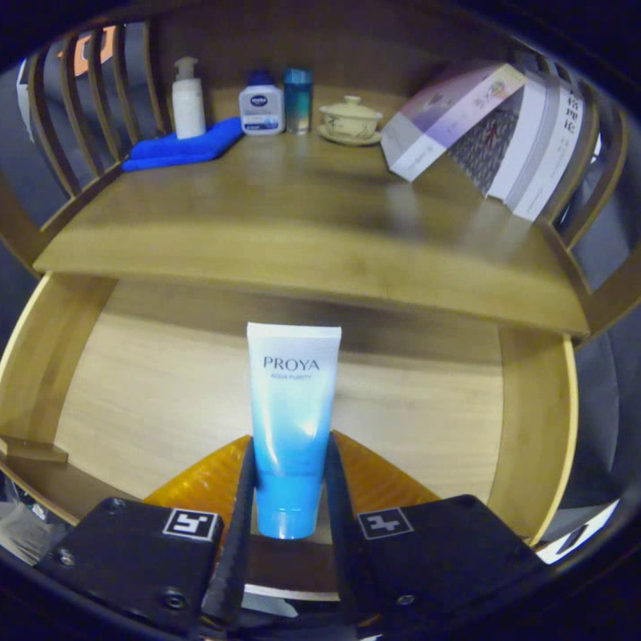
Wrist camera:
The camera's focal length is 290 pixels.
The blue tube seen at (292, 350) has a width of 3 cm.
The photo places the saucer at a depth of 29 cm.
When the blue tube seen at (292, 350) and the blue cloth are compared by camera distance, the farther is the blue cloth.
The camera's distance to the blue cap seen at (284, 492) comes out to 11 cm.
